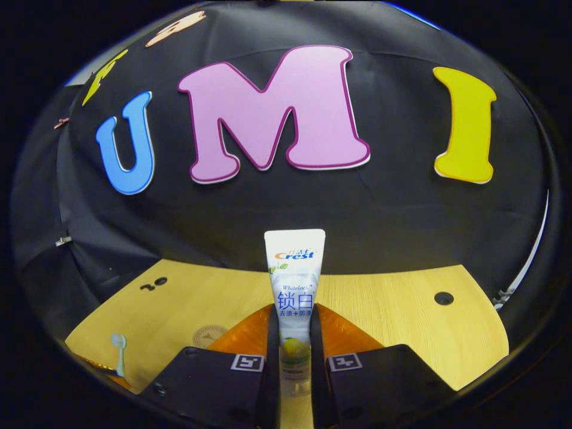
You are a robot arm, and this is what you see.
What is the distance between the camera and the toothpaste at (294,280)? Report lengths in centimeters. Write 'skip' for anything that's not in the picture. 11.8 cm
